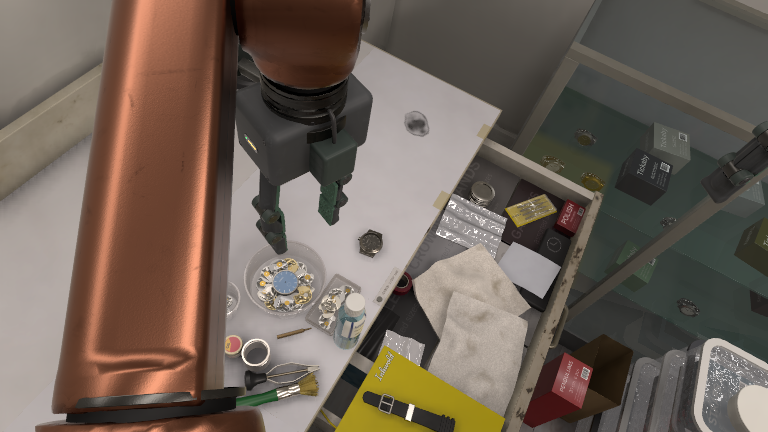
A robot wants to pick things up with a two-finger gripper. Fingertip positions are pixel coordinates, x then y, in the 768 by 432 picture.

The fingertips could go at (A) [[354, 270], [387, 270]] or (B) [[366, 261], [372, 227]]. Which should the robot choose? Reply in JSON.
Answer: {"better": "B", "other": "misses"}

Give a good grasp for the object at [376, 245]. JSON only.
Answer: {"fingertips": [[365, 260], [374, 227]]}

